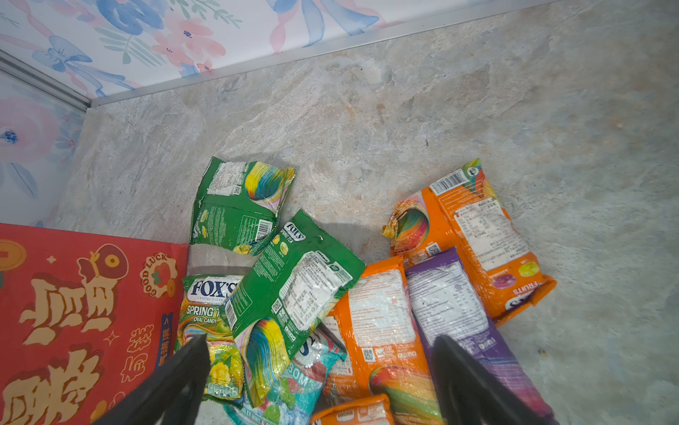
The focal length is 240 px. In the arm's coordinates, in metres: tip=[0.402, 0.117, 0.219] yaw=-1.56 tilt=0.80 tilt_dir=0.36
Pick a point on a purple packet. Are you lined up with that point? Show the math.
Purple packet: pixel (446, 304)
Going straight down, the gripper lands at: (371, 309)
Gap right in the image ≈ 0.069 m
Gap up in the image ≈ 0.005 m
Image right, in the arm's axes = (cos(yaw), sin(yaw)) = (cos(-1.56), sin(-1.56)) = (0.011, -1.000)
Image up, in the arm's axes = (-sin(yaw), cos(yaw)) = (1.000, 0.011)
Move = gap right × image right + gap up × image up = 0.069 × (0.011, -1.000) + 0.005 × (1.000, 0.011) = (0.006, -0.069) m
New position = tip + move = (0.402, 0.117) + (0.006, -0.069) = (0.408, 0.048) m
Length of the move = √(0.006² + (-0.069)²) = 0.069 m
Lined up (within 0.02 m)? 0.069 ≥ 0.02, so no
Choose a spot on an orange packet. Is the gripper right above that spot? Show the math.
Orange packet: pixel (456, 214)
Going straight down, the gripper lands at: (371, 309)
Gap right in the image ≈ 0.090 m
Gap up in the image ≈ 0.085 m
Image right, in the arm's axes = (cos(yaw), sin(yaw)) = (cos(-1.56), sin(-1.56)) = (0.011, -1.000)
Image up, in the arm's axes = (-sin(yaw), cos(yaw)) = (1.000, 0.011)
Move = gap right × image right + gap up × image up = 0.090 × (0.011, -1.000) + 0.085 × (1.000, 0.011) = (0.086, -0.089) m
New position = tip + move = (0.402, 0.117) + (0.086, -0.089) = (0.488, 0.028) m
Length of the move = √(0.086² + (-0.089)²) = 0.124 m
Lined up (within 0.02 m)? 0.124 ≥ 0.02, so no
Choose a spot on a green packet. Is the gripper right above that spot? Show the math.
Green packet: pixel (241, 193)
Going straight down, the gripper lands at: (371, 309)
Gap right in the image ≈ -0.174 m
Gap up in the image ≈ 0.140 m
Image right, in the arm's axes = (cos(yaw), sin(yaw)) = (cos(-1.56), sin(-1.56)) = (0.011, -1.000)
Image up, in the arm's axes = (-sin(yaw), cos(yaw)) = (1.000, 0.011)
Move = gap right × image right + gap up × image up = -0.174 × (0.011, -1.000) + 0.140 × (1.000, 0.011) = (0.138, 0.176) m
New position = tip + move = (0.402, 0.117) + (0.138, 0.176) = (0.540, 0.293) m
Length of the move = √(0.138² + 0.176²) = 0.224 m
Lined up (within 0.02 m)? 0.224 ≥ 0.02, so no
